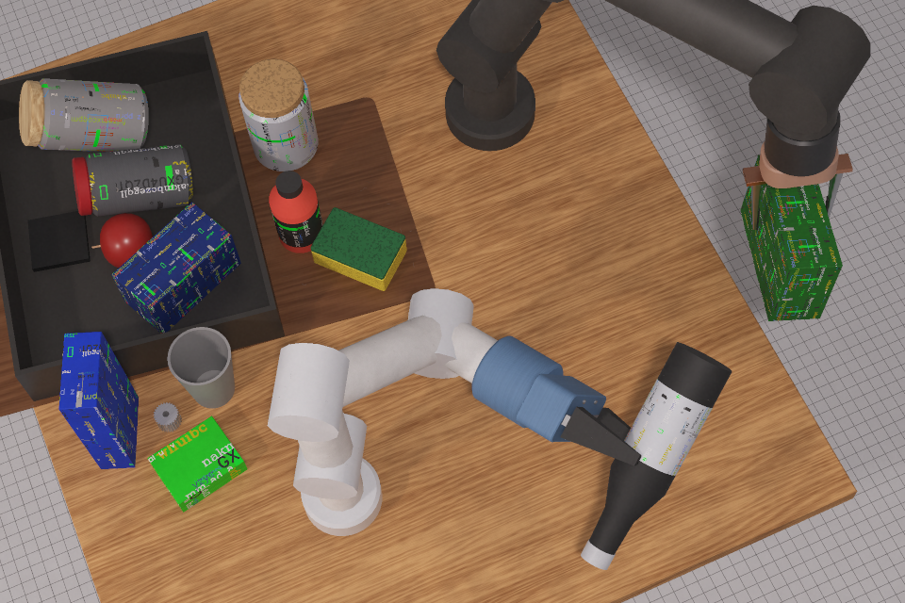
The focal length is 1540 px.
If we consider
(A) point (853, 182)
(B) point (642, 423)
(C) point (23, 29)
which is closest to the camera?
(B) point (642, 423)

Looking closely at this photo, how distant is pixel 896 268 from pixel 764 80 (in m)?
1.221

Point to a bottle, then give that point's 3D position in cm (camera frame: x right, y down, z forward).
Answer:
(295,212), at (-18.2, -10.3, 178.6)

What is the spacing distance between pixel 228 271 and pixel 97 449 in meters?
0.277

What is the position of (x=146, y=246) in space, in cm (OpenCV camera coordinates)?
(-35.5, -6.4, 179.1)

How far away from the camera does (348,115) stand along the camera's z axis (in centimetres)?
195.1

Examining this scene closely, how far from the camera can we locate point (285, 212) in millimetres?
1787

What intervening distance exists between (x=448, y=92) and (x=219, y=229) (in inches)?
13.47

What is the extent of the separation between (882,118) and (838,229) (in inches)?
9.71

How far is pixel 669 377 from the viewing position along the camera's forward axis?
148.0 centimetres

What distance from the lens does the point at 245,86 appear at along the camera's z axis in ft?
5.945

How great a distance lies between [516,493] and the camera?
1728mm

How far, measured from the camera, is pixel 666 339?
5.916 feet

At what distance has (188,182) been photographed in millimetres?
1826

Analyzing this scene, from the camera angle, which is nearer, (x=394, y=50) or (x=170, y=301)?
(x=170, y=301)

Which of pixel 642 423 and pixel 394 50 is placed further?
pixel 394 50

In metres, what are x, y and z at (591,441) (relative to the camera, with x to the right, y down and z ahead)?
(0.134, 0.135, 1.491)

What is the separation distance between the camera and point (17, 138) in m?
1.948
